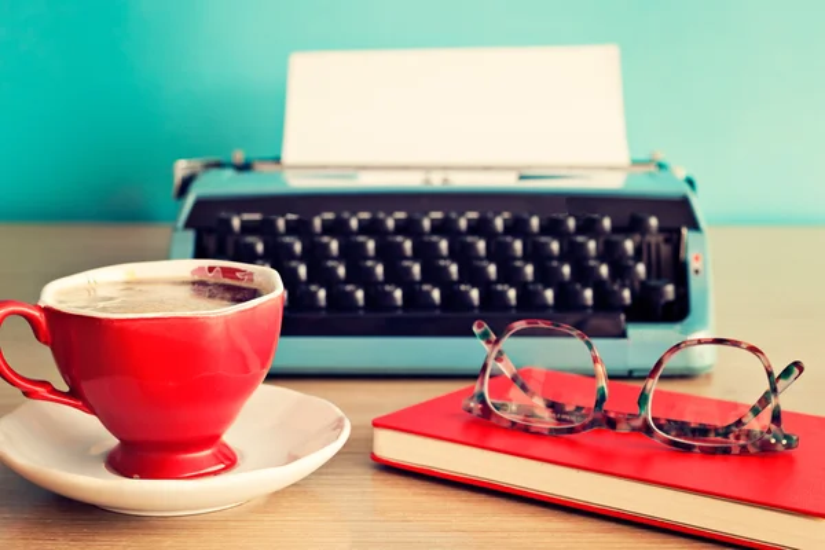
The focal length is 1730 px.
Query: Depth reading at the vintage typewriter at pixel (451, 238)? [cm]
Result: 101.9
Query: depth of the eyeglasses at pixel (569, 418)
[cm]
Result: 78.7
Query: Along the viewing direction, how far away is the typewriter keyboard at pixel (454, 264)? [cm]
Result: 100.1
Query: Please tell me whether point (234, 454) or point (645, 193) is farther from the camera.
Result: point (645, 193)
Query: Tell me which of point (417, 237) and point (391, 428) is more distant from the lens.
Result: point (417, 237)
